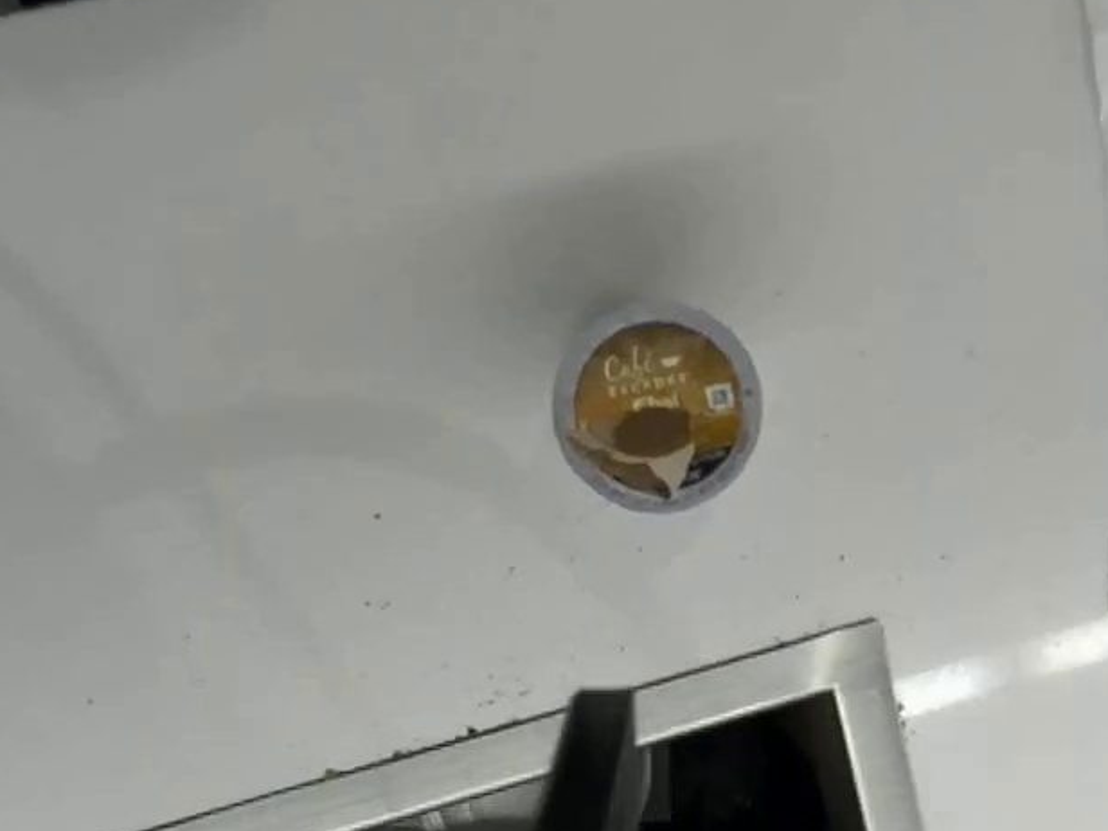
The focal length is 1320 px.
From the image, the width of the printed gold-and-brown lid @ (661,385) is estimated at 5 centimeters.
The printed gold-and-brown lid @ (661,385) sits 31 centimeters from the camera.
